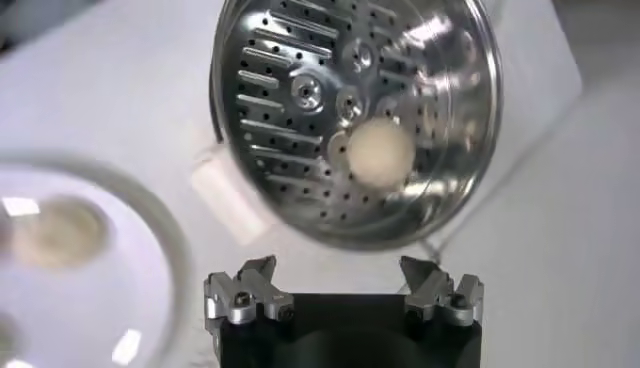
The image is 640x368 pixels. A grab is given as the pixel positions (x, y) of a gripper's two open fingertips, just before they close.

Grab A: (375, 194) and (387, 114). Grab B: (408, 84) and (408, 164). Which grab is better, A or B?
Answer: A

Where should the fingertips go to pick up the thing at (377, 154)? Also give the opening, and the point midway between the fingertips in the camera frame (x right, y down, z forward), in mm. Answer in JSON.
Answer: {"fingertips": [[374, 111], [377, 193]], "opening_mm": 90, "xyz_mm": [58, -39, 366]}

